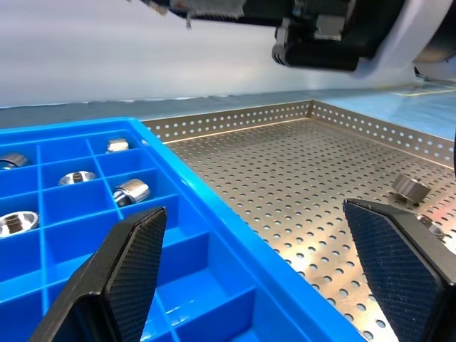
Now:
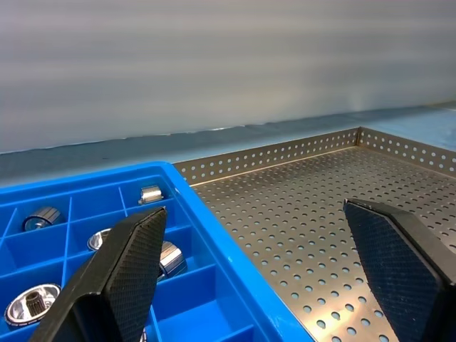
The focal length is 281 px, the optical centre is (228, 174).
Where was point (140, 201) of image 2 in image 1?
[108, 151]
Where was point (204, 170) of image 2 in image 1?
[169, 130]
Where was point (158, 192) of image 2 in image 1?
[125, 144]
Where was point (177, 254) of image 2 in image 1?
[144, 188]
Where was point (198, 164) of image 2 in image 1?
[162, 124]
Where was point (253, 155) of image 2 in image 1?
[214, 119]
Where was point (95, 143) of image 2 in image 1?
[55, 105]
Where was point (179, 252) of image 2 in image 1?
[146, 187]
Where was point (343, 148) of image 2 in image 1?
[296, 119]
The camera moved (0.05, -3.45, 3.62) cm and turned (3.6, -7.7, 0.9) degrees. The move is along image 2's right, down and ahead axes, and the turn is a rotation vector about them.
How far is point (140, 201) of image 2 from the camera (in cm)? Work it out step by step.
In image 1: (108, 151)
Lens distortion: small
Corrected for the turn = (108, 151) rotated by (-3.6, 7.7, -0.9) degrees = (151, 171)
Shift in y = 171 - 201 = -30 px
Pixels from centre = 171 - 174 = -3 px
Depth = (focal length × move down - pixels from centre × move ahead) / shift = (281 × (-3.45) - (-3) × 3.62) / (-30) = (-969.45 - (-10.86)) / (-30) = -958.59 / (-30) = 32.0 cm
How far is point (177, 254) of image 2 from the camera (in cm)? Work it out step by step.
In image 1: (144, 188)
Lens distortion: small
Corrected for the turn = (144, 188) rotated by (-3.6, 7.7, -0.9) degrees = (184, 206)
Shift in y = 206 - 254 = -48 px
Pixels from centre = 206 - 174 = 32 px
Depth = (focal length × move down - pixels from centre × move ahead) / shift = (281 × (-3.45) - 32 × 3.62) / (-48) = (-969.45 - 115.84) / (-48) = -1085.29 / (-48) = 22.6 cm
